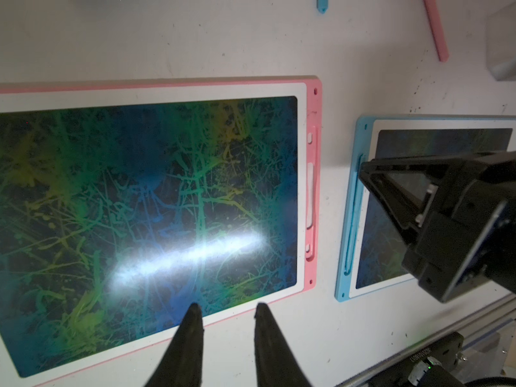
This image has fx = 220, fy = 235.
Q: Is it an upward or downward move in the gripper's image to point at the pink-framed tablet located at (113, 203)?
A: up
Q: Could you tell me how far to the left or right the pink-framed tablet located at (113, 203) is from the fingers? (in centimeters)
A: left 8.0 cm
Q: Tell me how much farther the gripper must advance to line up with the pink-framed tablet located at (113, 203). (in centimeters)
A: about 6.8 cm
